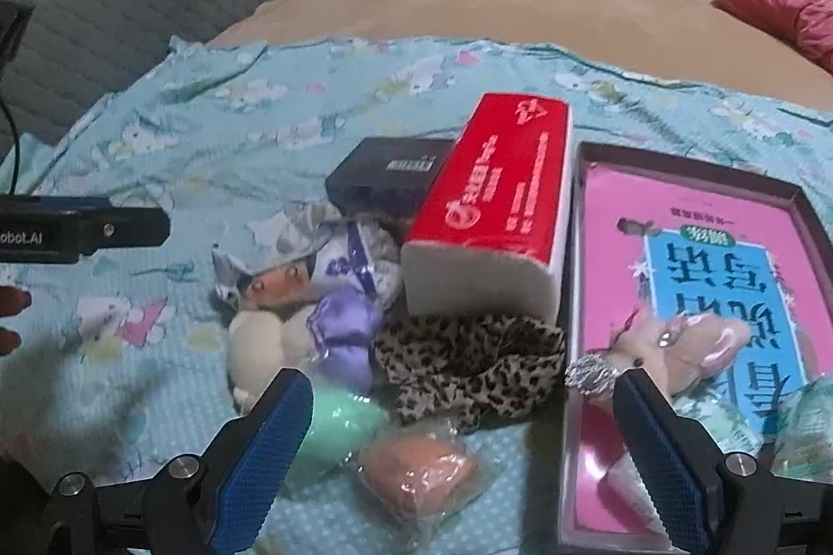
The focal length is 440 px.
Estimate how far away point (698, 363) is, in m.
0.197
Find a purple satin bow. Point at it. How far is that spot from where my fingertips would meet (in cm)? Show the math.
Where the fingertips would meet: pixel (470, 376), depth ≈ 12.9 cm
Purple satin bow: pixel (345, 321), depth ≈ 24.0 cm
Ahead = object depth - fingertip depth = 24.0 - 12.9 = 11.1 cm
Right of the fingertips ≈ -6.9 cm
Down from the fingertips ≈ 0.1 cm
Distance = √(ahead² + right² + down²) = √(11.1² + (-6.9)² + 0.1²) = 13.1 cm
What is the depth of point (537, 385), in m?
0.218
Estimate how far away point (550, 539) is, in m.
0.178
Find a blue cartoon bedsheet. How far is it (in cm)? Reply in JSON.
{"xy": [114, 383], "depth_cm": 22.7}
